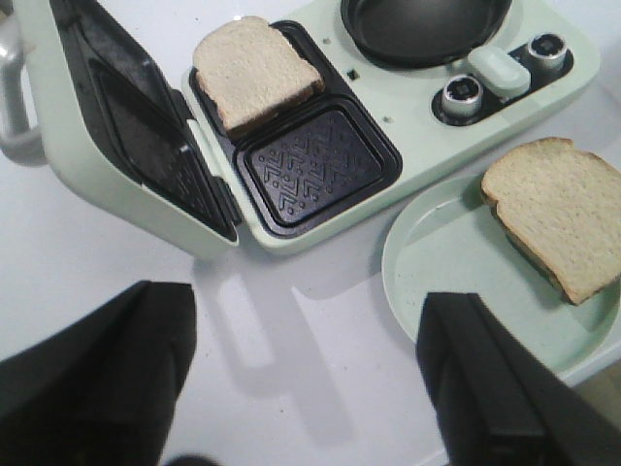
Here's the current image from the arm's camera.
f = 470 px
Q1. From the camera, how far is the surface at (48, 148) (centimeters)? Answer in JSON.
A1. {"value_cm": 25.2}

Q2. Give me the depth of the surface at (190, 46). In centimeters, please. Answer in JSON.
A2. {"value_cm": 62.4}

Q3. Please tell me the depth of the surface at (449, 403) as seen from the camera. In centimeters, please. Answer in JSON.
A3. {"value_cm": 9.1}

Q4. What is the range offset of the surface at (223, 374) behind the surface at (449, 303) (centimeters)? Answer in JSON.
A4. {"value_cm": 31.6}

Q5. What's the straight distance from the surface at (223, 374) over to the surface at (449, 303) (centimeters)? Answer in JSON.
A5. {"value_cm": 35.6}

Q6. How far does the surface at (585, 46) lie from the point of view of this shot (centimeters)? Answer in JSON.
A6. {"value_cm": 43.1}

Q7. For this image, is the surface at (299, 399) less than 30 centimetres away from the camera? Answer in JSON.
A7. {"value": false}

